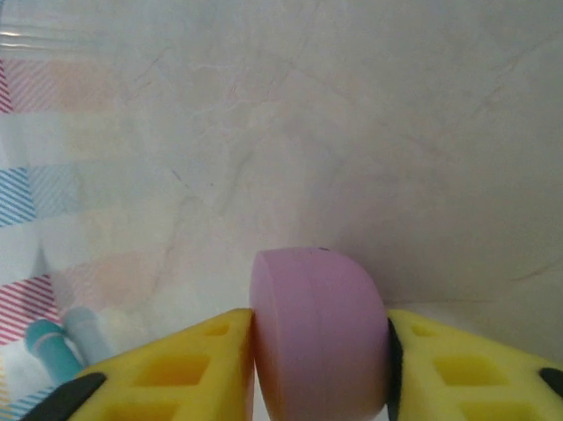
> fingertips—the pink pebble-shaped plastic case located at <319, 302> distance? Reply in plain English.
Measured from the fingertips, the pink pebble-shaped plastic case located at <319, 302> is 1.7 centimeters away.
